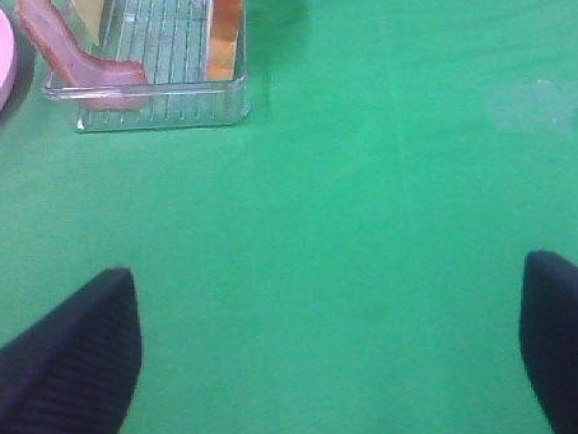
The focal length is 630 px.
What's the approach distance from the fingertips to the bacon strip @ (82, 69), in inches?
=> 13.3 inches
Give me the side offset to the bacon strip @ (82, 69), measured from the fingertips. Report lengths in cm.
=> Left: 16.0 centimetres
